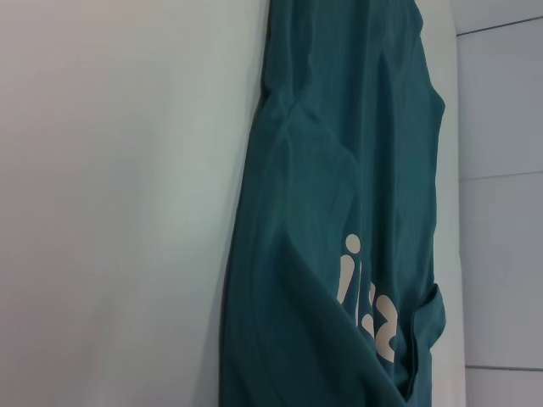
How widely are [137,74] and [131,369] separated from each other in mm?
97

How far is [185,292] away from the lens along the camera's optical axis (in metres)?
0.191

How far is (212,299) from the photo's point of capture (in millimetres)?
207

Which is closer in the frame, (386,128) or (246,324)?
(246,324)

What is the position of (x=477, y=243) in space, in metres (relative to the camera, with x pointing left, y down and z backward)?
(-0.412, 0.072, -1.017)

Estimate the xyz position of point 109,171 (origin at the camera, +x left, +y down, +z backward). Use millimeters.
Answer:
(49, -11, -161)

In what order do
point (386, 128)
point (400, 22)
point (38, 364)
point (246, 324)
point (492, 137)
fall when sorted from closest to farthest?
point (38, 364)
point (246, 324)
point (386, 128)
point (400, 22)
point (492, 137)

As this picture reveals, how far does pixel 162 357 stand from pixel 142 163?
66mm

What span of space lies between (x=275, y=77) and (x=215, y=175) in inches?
2.93

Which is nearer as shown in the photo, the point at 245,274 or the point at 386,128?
the point at 245,274

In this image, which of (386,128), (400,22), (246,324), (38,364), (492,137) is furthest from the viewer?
(492,137)

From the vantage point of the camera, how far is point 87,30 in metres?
0.158

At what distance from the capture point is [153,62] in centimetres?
18.5

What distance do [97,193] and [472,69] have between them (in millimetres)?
1203

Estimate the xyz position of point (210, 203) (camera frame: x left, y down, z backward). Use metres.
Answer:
(0.023, -0.001, -0.212)

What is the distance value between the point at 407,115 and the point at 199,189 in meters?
0.454

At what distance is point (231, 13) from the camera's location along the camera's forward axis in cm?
24.1

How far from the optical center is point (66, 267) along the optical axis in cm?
14.4

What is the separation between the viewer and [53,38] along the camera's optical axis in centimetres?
14.6

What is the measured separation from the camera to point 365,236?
1.303ft

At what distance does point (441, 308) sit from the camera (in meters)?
0.533

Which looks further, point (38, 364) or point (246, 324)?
point (246, 324)

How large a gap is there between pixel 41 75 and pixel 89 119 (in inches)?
0.73
